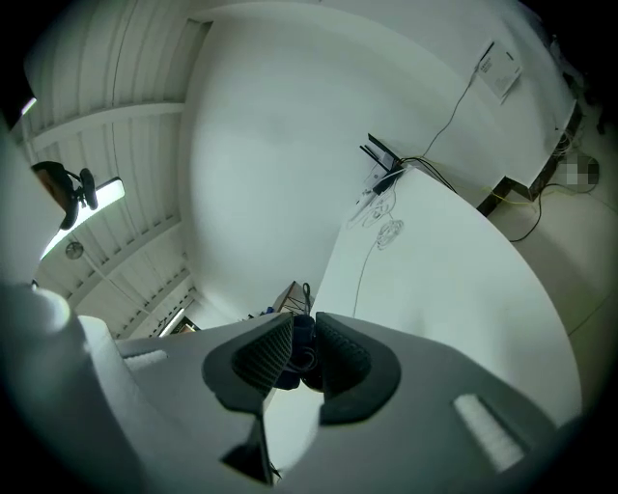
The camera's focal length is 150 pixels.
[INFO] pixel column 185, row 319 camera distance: 345.5 centimetres.
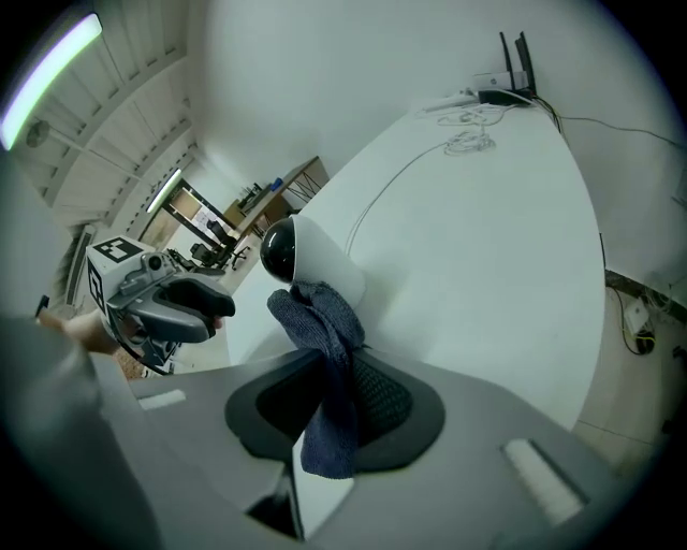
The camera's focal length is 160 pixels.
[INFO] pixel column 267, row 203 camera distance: 125.9 centimetres.
